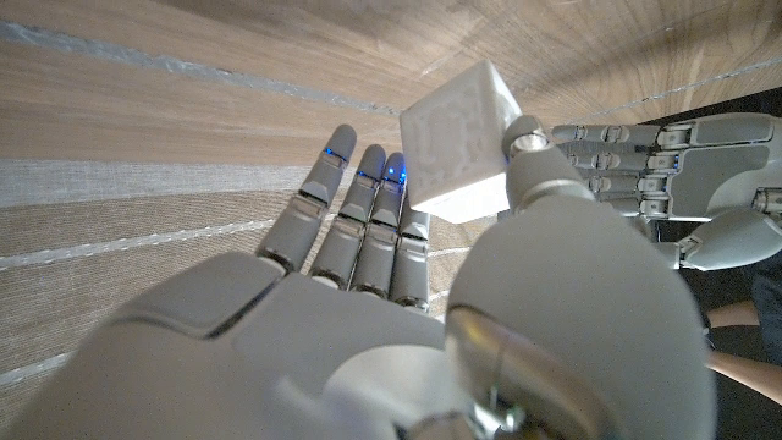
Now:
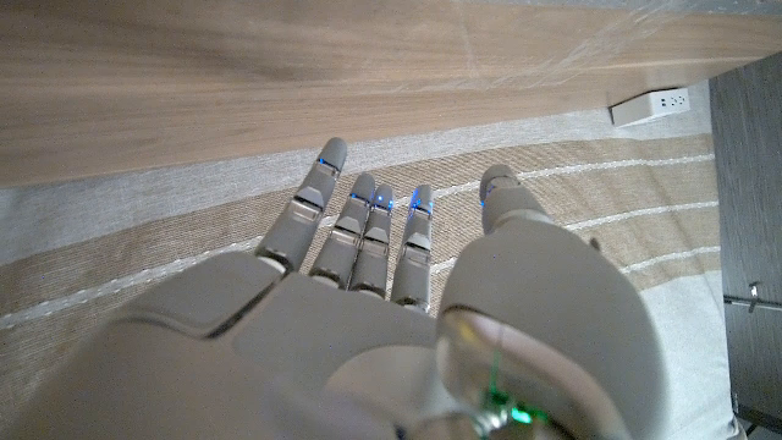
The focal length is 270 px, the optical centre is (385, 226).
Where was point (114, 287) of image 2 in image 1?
out of view
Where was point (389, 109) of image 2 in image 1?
[185, 139]
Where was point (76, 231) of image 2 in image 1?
out of view
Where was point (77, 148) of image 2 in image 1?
out of view
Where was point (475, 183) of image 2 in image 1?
hidden
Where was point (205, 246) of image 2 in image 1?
out of view
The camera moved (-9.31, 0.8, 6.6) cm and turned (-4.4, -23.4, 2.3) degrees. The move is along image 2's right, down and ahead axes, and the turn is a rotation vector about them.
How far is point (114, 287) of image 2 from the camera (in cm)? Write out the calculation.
Same point in image 1: out of view, so can't triangulate
Estimated depth ≈ 27.7 cm
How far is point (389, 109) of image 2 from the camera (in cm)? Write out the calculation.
Same point in image 1: (185, 139)
Lens distortion: small, but non-square pixels can throw off triangulation
Estimated depth ≈ 28.7 cm
